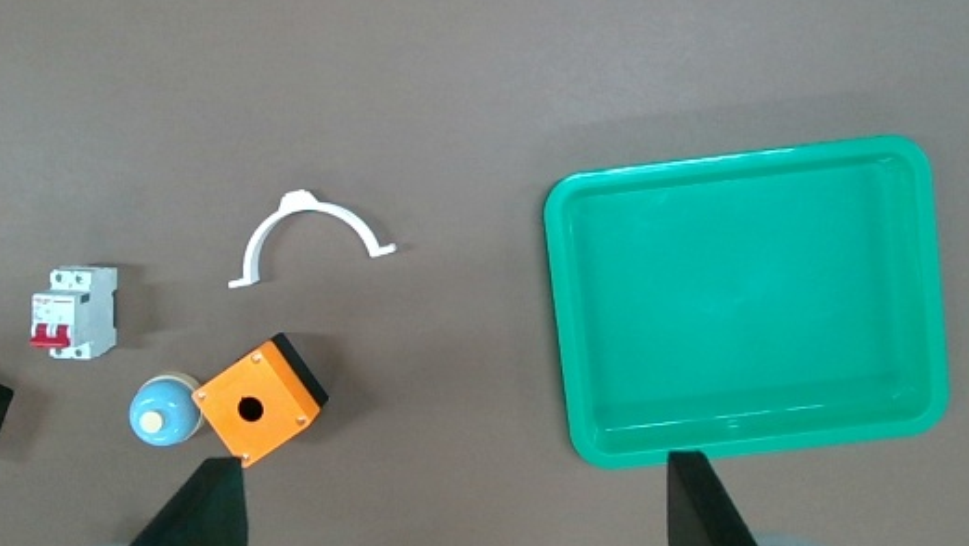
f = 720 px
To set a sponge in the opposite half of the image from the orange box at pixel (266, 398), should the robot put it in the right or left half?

Right.

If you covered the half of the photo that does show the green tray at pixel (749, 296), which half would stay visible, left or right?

Left.

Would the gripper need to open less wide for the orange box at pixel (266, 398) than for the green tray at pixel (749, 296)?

Yes.

